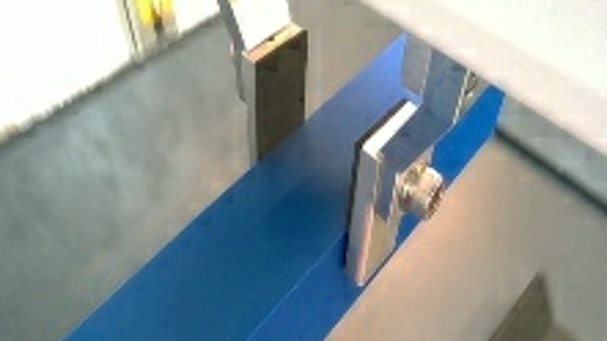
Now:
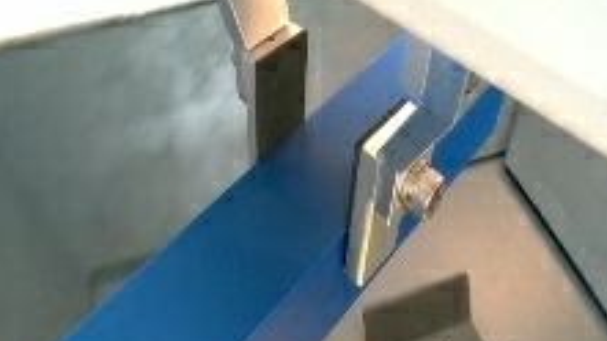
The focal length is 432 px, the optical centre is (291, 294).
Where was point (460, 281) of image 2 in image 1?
[540, 287]
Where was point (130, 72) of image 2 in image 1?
[54, 205]
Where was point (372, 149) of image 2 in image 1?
moved
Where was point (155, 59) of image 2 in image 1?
[85, 171]
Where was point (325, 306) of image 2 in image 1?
moved
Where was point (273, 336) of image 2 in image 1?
moved
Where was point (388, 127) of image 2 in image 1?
moved
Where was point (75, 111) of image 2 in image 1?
out of view
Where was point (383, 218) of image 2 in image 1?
moved
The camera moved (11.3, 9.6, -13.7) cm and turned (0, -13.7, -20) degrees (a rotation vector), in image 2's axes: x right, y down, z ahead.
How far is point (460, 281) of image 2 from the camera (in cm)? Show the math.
Match in image 1: (540, 287)
Lens distortion: small
Corrected for the turn = (540, 287) rotated by (0, 13.7, 20) degrees = (685, 408)
Disparity in x = 685 - 460 = 225 px
Pixels from centre = 685 - 291 = 394 px
Depth = (focal length * move right - pixels from centre * move ahead) / disparity = (432 * 11.3 - 394 * (-13.7)) / 225 = (4881.6 - (-5397.8)) / 225 = 10279.4 / 225 = 45.7 cm
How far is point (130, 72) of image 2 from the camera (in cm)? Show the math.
Match in image 1: (54, 205)
Lens distortion: small, but non-square pixels can throw off triangulation
Depth by eye ~ 48.9 cm
